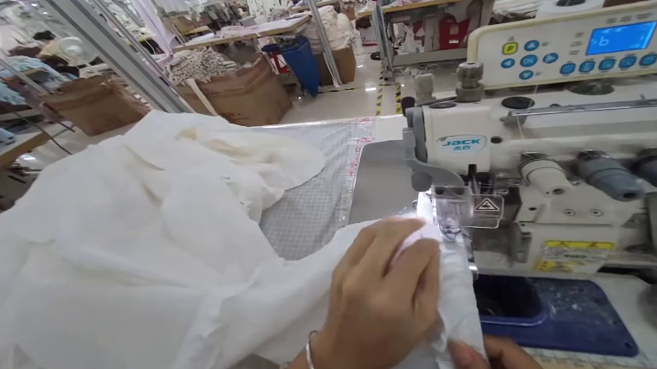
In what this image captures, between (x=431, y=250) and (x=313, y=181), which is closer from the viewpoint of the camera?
(x=431, y=250)

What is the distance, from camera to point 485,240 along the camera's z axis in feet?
0.879

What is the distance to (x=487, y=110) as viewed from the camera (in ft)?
0.548

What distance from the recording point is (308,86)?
6.735 feet

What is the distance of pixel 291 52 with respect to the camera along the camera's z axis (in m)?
1.760

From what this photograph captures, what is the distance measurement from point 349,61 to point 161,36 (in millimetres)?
2260

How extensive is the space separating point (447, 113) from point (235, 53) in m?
2.142

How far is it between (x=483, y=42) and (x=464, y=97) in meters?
0.063

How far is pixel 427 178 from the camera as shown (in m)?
0.211

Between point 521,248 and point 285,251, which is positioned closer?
point 521,248

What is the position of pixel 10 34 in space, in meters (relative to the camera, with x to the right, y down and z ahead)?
(-4.641, -2.888, 3.733)

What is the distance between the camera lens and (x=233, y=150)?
0.498 metres

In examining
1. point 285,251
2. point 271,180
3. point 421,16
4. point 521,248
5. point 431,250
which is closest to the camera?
point 431,250

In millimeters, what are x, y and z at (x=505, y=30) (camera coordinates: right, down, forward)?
(135, -155, 173)

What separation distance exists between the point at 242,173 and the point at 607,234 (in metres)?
0.431

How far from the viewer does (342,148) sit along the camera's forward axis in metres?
0.543

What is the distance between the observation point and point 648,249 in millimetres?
261

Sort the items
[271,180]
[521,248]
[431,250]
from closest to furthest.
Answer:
[431,250] → [521,248] → [271,180]

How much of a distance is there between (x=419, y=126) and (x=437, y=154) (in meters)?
0.032

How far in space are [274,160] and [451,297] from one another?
39.8 centimetres

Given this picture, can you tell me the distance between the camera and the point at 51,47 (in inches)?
111.71

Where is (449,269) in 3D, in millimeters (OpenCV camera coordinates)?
(97, 87, 231)
